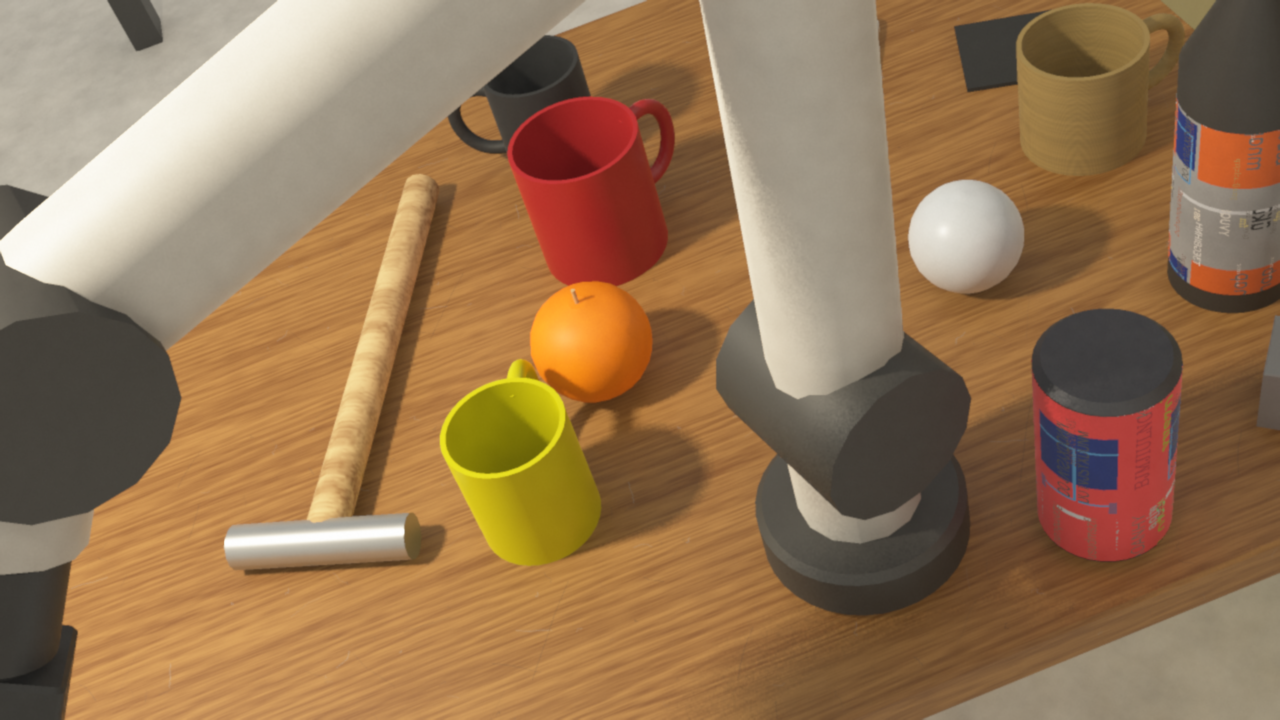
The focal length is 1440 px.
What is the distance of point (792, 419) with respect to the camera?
0.66 meters

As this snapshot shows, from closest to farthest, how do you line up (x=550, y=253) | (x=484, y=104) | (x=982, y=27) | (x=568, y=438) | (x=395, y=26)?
1. (x=395, y=26)
2. (x=568, y=438)
3. (x=550, y=253)
4. (x=982, y=27)
5. (x=484, y=104)

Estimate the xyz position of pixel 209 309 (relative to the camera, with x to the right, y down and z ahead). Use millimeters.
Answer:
(-147, -17, 494)

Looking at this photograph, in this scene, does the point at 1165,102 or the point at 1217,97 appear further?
the point at 1165,102

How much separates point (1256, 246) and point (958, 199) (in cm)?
16.1

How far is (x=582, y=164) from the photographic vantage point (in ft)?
3.19

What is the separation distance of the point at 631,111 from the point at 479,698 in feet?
1.24

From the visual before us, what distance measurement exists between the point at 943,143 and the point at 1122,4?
0.606 ft

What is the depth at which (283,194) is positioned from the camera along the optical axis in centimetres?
46.7

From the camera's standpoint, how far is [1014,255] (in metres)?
0.83

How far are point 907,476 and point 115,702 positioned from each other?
1.500 feet

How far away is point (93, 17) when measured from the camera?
2693 millimetres

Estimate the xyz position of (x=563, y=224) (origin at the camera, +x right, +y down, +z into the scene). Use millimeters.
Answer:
(-48, -85, 906)

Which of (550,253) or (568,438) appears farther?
(550,253)

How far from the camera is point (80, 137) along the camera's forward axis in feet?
7.93

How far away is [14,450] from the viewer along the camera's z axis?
46.9 cm

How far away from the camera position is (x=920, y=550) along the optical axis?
712 mm
